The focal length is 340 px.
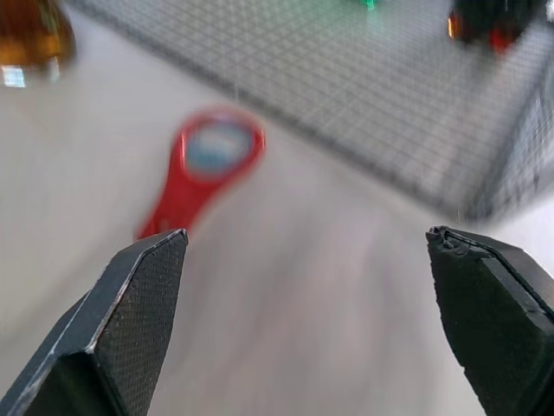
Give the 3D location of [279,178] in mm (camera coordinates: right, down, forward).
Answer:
(2, -15, 173)

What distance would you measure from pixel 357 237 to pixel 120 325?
0.115 m

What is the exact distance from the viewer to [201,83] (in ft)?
0.702

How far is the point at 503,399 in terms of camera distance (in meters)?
0.067

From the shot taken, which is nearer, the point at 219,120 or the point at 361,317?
the point at 361,317

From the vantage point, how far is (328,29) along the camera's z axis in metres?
0.271

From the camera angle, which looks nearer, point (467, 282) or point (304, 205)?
point (467, 282)

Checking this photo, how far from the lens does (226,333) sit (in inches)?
4.78

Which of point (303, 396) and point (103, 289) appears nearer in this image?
point (103, 289)

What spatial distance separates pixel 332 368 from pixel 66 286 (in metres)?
0.103

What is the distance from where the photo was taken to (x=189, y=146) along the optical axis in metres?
0.178

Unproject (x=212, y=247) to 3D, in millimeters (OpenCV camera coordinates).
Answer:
(-26, 16, 144)

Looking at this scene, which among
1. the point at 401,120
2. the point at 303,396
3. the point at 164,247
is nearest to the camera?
the point at 164,247

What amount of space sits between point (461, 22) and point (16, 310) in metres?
0.315

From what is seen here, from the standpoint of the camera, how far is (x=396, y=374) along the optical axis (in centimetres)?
11.7

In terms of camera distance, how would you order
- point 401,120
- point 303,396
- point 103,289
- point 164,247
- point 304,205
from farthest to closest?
point 401,120 > point 304,205 > point 303,396 > point 164,247 > point 103,289

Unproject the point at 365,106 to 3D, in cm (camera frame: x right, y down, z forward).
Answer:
(5.8, -6.5, 21.7)

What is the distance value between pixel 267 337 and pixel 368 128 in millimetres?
137

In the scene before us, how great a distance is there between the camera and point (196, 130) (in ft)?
0.611

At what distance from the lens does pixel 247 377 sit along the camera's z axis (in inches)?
4.45

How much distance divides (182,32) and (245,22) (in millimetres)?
51

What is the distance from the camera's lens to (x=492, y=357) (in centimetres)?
7.0
